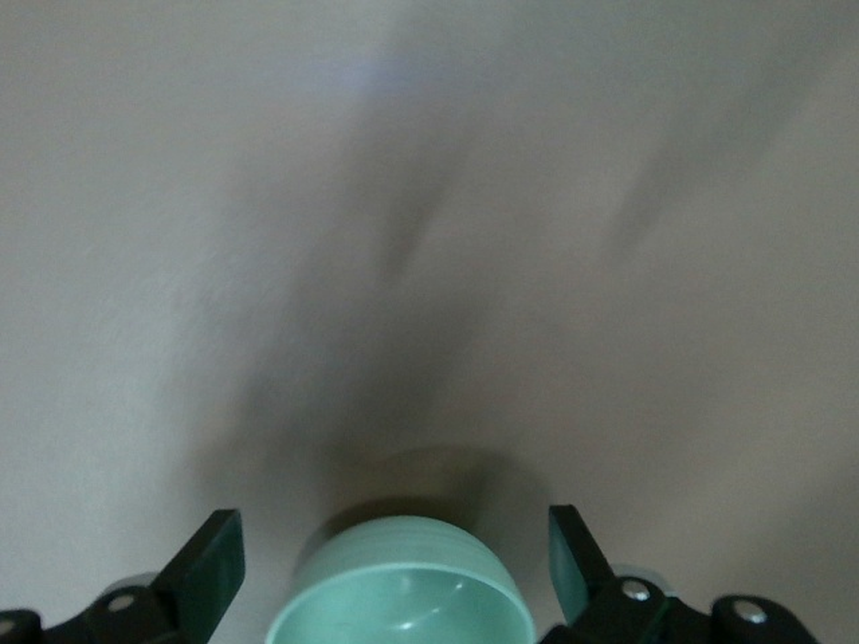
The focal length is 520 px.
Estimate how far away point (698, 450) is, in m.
0.28
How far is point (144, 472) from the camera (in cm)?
26.5
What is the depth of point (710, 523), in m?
0.30
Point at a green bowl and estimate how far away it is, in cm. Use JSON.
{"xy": [404, 580], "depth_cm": 28.1}
